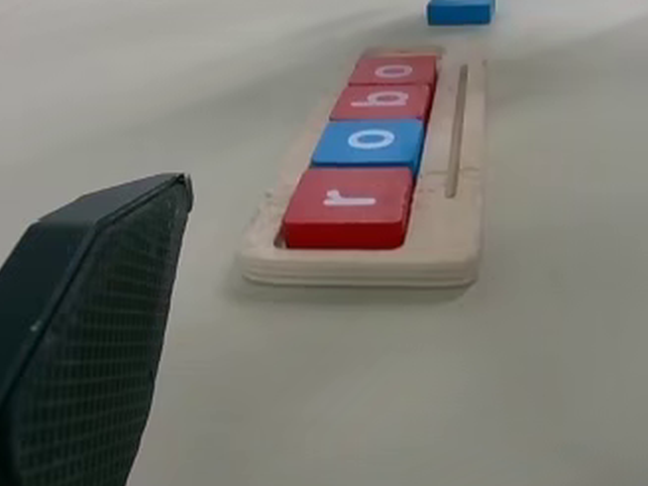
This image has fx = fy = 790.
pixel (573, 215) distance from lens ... 205 mm
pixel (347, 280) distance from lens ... 189 mm
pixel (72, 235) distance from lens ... 77 mm
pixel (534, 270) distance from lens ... 186 mm
